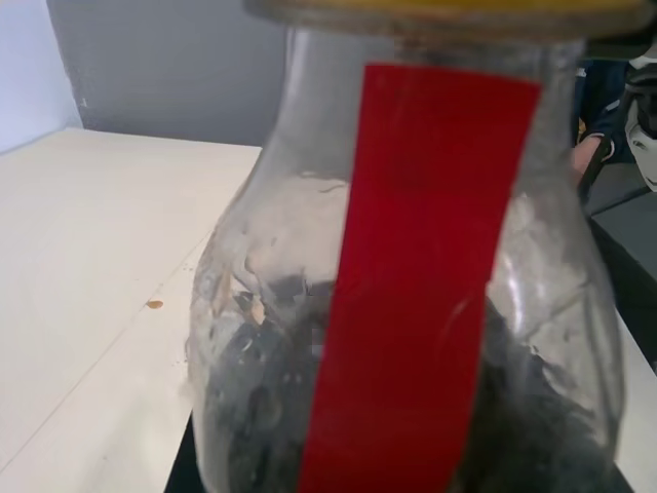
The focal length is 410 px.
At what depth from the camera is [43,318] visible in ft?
1.04

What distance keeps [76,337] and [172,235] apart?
15.2 cm

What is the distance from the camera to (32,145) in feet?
2.17

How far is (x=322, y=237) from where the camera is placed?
0.07 m

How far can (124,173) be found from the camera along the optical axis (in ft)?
1.86

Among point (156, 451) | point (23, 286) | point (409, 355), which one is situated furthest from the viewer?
point (23, 286)

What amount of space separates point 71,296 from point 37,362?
0.07 m

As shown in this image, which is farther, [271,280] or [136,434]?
[136,434]

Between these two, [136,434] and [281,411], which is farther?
[136,434]

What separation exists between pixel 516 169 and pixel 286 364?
4.3 centimetres

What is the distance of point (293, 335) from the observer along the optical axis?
0.06 m

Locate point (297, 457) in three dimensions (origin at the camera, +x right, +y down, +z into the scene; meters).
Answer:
(-0.005, 0.031, 0.059)

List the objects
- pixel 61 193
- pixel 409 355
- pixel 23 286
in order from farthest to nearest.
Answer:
pixel 61 193
pixel 23 286
pixel 409 355

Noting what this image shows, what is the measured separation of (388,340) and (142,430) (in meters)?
0.24

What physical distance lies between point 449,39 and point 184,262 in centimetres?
36.3

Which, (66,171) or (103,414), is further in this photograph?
(66,171)

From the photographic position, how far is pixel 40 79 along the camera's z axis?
2.198ft

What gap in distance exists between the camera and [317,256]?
67 mm

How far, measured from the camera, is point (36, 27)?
65.2 centimetres

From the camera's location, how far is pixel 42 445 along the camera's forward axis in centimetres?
22.9

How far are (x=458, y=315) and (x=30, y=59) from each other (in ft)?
2.74

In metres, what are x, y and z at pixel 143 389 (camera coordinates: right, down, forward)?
(-0.120, 0.093, 0.262)

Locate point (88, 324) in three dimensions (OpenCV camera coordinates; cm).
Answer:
(-18.6, 6.0, 31.4)
